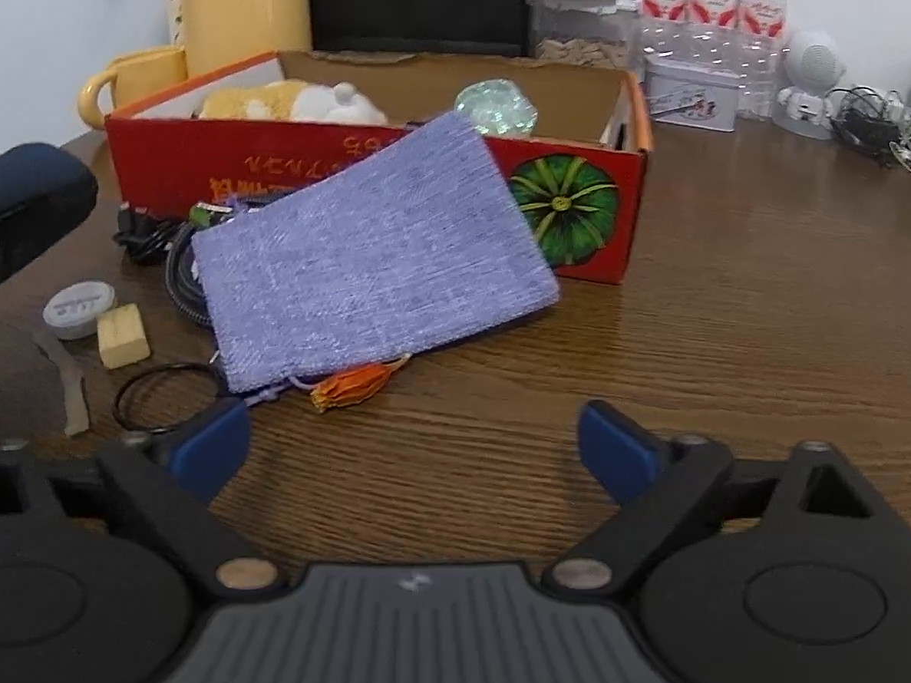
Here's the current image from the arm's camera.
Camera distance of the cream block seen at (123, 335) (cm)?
22.6 cm
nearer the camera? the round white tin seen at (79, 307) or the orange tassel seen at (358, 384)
The orange tassel
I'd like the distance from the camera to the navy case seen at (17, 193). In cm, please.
17.1 cm
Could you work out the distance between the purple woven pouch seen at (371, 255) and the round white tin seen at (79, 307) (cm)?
15.0 cm
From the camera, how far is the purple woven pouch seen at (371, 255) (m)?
0.236 m
